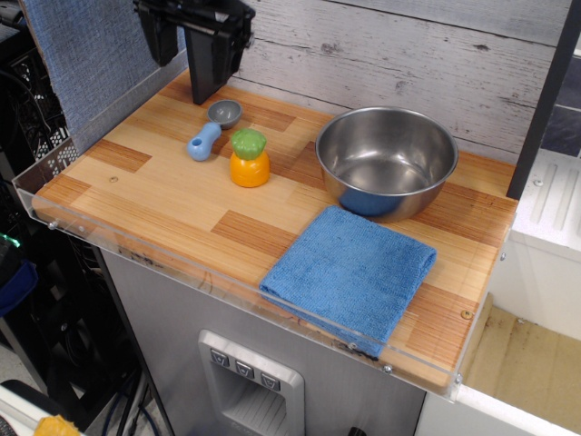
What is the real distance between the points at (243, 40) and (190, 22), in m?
0.046
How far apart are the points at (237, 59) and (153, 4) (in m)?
0.076
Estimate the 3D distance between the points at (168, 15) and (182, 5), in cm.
2.9
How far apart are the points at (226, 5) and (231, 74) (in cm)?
5.3
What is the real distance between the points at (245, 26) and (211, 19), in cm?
3.4
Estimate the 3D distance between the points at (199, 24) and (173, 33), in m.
0.047
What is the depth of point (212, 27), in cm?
42.4
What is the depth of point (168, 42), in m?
0.462
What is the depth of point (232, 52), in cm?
42.3
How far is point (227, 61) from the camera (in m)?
0.430
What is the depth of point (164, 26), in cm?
44.8
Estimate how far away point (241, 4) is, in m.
0.413
